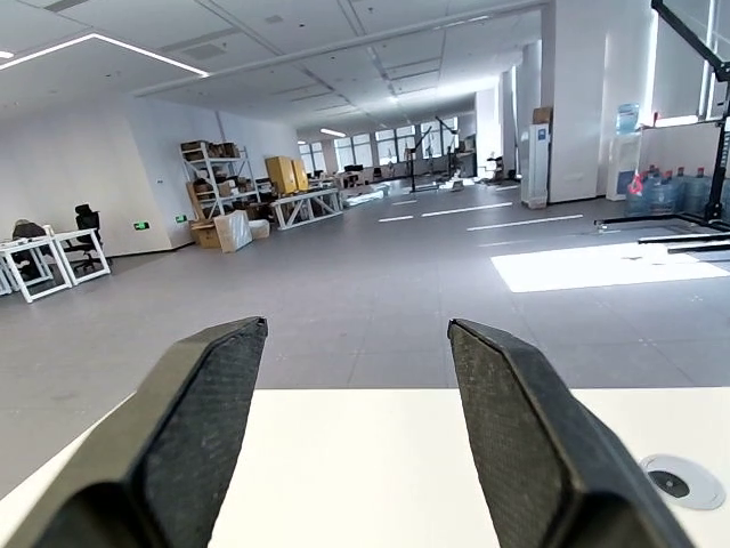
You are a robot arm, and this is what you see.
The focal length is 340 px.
> What's the extra depth of pixel column 319, row 476 beyond pixel column 47, row 500? Reply in plain English.
Relative to the camera, pixel column 319, row 476 is deeper than pixel column 47, row 500 by 32 centimetres.
> how far pixel column 289, row 525 from pixel column 367, row 502
Reply in plain English.
Pixel column 289, row 525 and pixel column 367, row 502 sit about 7 centimetres from each other.
> If I drew a straight line from pixel column 477, row 408 to pixel column 47, row 500, how long would it be? Reply in plain English.
As the crow flies, pixel column 477, row 408 to pixel column 47, row 500 is 8 centimetres.
> Camera distance of pixel column 289, row 525? Reply in plain English.
Along the camera's viewing axis, pixel column 289, row 525 is 32 centimetres out.
> Pixel column 477, row 408: less than 4 centimetres from camera? Yes or no?
No.
> Measured from the camera, is pixel column 367, row 502 farther than pixel column 491, row 388? Yes or no?
Yes.
